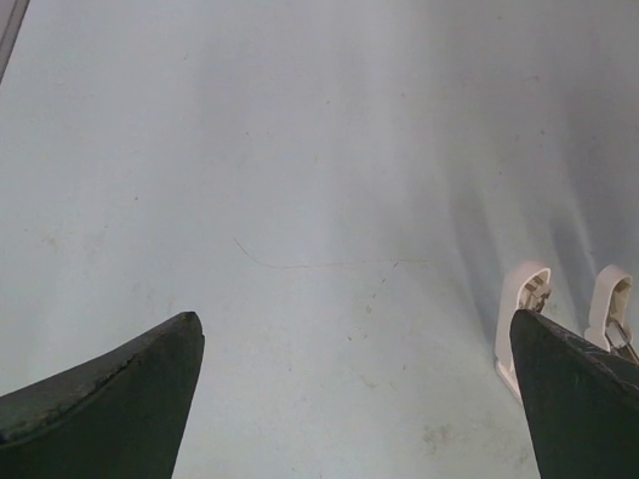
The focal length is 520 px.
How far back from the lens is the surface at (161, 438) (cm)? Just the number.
11.8
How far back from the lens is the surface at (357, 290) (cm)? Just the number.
42.9
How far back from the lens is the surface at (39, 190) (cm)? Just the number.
46.7
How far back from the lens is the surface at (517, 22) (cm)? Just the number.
57.2
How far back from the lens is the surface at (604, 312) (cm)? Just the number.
37.6
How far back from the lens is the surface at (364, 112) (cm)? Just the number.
51.0
